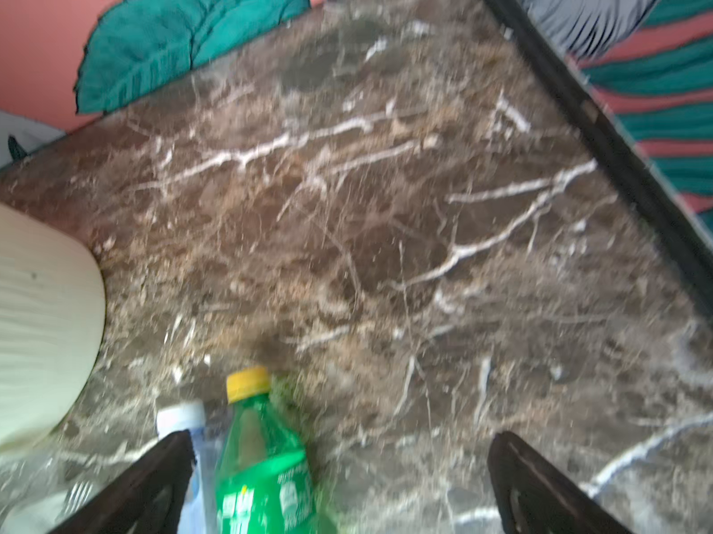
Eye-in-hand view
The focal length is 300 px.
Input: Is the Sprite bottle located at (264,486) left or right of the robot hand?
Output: Left
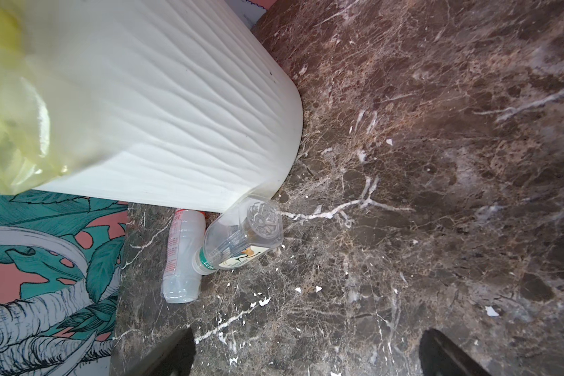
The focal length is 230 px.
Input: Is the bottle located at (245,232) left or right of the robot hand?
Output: Left
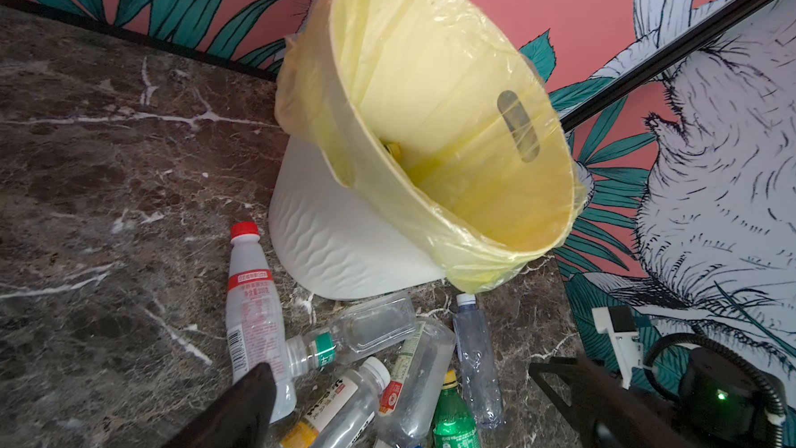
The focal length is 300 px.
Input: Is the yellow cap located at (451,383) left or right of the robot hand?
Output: Right
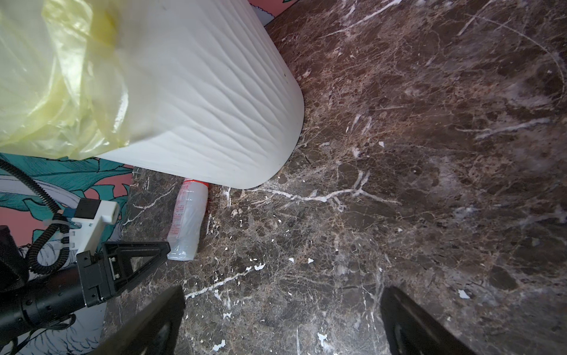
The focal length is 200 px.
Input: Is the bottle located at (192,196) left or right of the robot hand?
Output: Left
